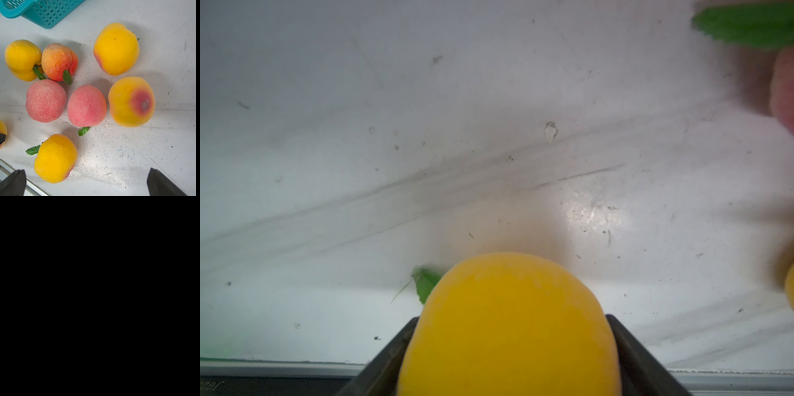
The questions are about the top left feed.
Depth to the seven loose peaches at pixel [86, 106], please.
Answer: Approximately 0.207 m.
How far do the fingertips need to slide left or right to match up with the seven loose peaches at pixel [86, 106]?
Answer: That's 0.001 m to the left.
